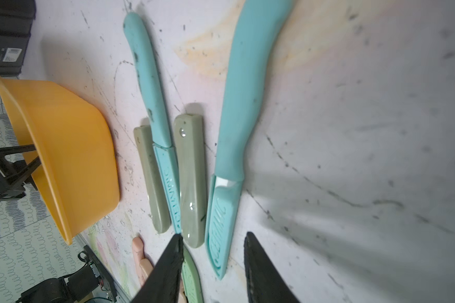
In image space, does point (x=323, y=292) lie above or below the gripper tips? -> below
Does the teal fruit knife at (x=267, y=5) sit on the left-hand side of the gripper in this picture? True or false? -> false
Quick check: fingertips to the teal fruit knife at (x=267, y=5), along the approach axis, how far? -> ~0.6 inches
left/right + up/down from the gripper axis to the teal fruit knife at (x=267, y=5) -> right by 0.8 inches; up by 4.0 inches
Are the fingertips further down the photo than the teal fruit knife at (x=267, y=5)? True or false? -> true
